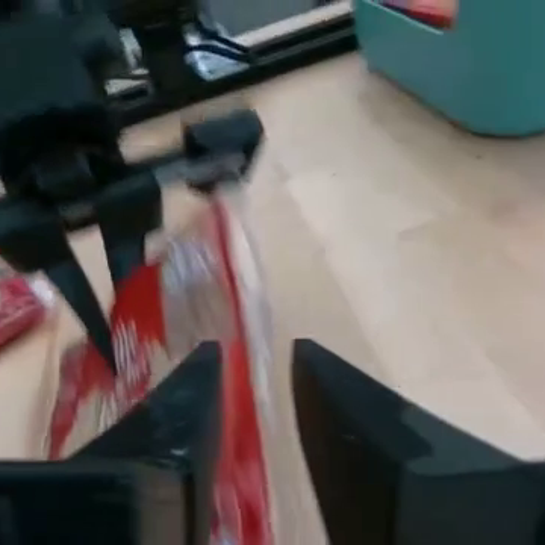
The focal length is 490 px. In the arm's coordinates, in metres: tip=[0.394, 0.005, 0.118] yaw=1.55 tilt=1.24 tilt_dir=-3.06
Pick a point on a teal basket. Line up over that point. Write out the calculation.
Teal basket: at (535, 62)
Going straight down, the gripper lands: below the picture
Gap right in the picture ≈ 0.184 m
Gap up in the picture ≈ 0.250 m
Picture right, in the arm's axes = (cos(yaw), sin(yaw)) = (cos(1.55), sin(1.55)) = (0.021, 1.000)
Picture up, in the arm's axes = (-sin(yaw), cos(yaw)) = (-1.000, 0.021)
Move = gap right × picture right + gap up × picture up = 0.184 × (0.021, 1.000) + 0.250 × (-1.000, 0.021) = (-0.246, 0.189) m
New position = tip + move = (0.394, 0.005) + (-0.246, 0.189) = (0.148, 0.194) m
Length of the move = √((-0.246)² + 0.189²) = 0.310 m
Lined up before moving (within 0.02 m)? 0.310 ≥ 0.02, so no
